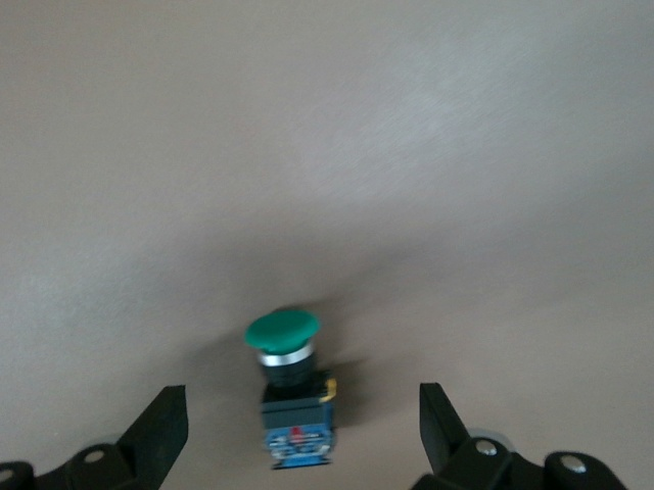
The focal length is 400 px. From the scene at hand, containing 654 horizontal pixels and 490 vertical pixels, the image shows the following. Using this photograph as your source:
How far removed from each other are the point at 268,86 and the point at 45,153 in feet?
0.42

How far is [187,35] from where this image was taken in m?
0.20

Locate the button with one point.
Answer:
(291, 393)

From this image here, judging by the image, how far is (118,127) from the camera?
21.0 cm

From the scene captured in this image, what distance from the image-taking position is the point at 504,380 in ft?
0.73

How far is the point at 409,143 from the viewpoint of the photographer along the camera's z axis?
206 millimetres

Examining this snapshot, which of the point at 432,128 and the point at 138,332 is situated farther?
the point at 138,332

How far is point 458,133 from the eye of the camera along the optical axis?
20.4cm

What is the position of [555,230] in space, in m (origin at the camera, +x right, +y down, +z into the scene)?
(0.120, -0.009, 0.209)

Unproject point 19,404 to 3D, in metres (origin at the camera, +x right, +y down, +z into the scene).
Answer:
(-0.186, 0.095, 0.236)

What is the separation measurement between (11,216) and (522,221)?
281 mm

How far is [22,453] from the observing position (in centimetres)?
24.0

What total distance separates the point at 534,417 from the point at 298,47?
0.793 feet

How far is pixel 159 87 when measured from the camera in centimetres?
20.6

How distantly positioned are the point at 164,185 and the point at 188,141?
2.7cm

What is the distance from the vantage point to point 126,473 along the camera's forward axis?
0.309 ft
